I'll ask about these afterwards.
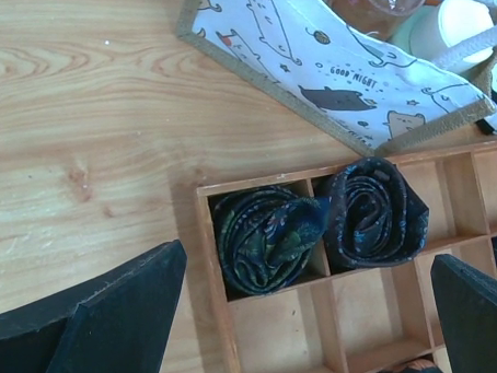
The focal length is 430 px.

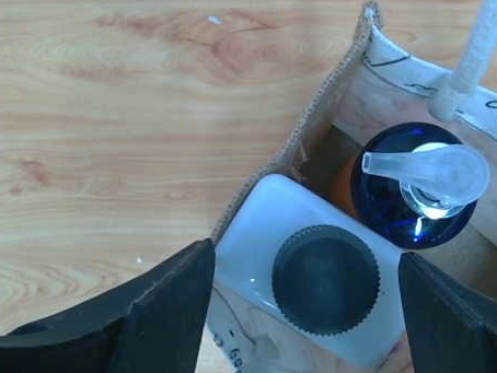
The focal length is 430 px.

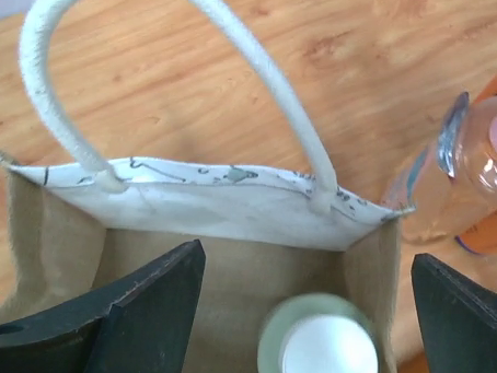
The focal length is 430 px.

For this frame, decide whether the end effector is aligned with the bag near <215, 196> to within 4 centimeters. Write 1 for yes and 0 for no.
0
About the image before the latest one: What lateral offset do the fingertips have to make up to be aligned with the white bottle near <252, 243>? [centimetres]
Left 1.9 centimeters.
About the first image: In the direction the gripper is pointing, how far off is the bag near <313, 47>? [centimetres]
17.8 centimeters.
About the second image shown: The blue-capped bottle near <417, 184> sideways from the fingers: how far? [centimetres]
Right 3.6 centimeters.
